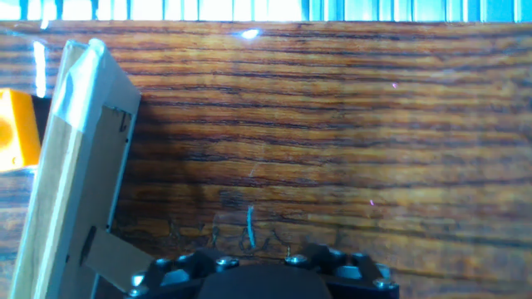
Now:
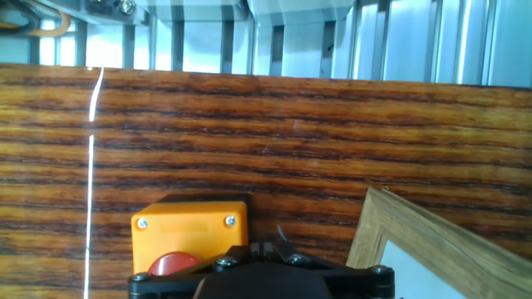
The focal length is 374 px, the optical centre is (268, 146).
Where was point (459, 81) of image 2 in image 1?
[186, 18]
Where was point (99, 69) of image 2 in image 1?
out of view
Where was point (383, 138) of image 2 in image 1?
[138, 59]
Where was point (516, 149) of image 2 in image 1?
[227, 62]
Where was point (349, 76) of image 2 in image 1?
[112, 17]
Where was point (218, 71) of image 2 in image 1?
[20, 17]
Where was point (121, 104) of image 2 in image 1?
out of view
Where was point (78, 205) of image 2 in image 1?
out of view
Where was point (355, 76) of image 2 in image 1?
[116, 17]
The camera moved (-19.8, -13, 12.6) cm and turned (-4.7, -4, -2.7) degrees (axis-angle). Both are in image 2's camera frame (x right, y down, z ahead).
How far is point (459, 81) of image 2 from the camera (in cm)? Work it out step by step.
Match in image 1: (186, 18)
Lens distortion: small
Corrected for the turn = (186, 18) rotated by (4.7, 4, 2.7) degrees = (218, -19)
Disparity in x = 218 − 459 = -241 px
Pixels from centre = 218 − 268 = -50 px
Depth = (focal length × move right − pixels from centre × move ahead) ÷ disparity = (374 × (-19.8) − (-50) × 12.6) ÷ (-241) = (-7405.2 − (-630)) ÷ (-241) = -6775.2 ÷ (-241) = 28.1 cm
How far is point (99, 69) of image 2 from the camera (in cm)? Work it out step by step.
Match in image 1: out of view, so can't triangulate
Depth by eye ≈ 30.0 cm
